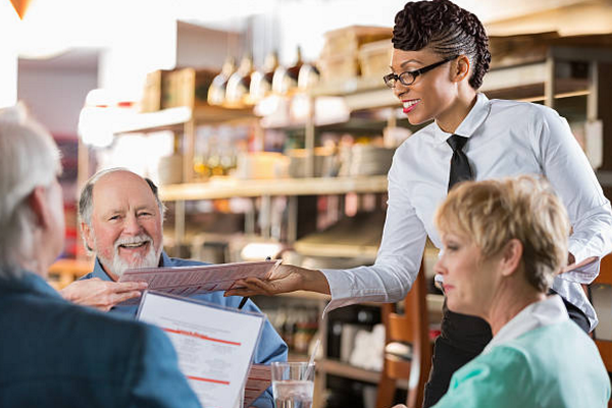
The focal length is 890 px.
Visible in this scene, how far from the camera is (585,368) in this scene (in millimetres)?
1438

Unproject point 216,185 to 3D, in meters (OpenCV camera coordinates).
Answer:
(-0.66, -0.14, 6.62)

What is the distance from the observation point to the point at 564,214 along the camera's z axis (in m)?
1.52

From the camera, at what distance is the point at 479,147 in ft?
7.11

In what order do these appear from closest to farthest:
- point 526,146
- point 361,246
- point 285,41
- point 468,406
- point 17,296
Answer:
point 17,296 → point 468,406 → point 526,146 → point 361,246 → point 285,41

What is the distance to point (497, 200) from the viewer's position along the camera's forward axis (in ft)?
4.84

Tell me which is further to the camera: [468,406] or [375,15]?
[375,15]

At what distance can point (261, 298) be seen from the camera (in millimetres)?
6352

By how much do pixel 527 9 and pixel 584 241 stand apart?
13.9 ft

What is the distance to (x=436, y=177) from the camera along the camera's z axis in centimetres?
225

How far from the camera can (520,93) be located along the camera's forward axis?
4.23m

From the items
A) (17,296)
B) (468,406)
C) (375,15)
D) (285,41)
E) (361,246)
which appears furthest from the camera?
(285,41)

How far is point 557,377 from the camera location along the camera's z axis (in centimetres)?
138

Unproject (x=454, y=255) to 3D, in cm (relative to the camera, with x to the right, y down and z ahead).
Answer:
(25, 9, 153)

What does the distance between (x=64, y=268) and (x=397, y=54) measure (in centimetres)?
626

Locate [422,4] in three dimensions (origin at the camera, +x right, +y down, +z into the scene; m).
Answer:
(0.29, -0.49, 2.17)

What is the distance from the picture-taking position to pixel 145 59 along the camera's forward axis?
36.1 feet

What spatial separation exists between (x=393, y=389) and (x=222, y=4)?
3.38 m

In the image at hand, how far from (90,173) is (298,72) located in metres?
6.99

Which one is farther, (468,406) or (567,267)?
(567,267)

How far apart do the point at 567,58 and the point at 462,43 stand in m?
2.10

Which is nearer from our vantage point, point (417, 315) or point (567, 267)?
point (567, 267)

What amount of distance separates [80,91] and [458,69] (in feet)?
40.9
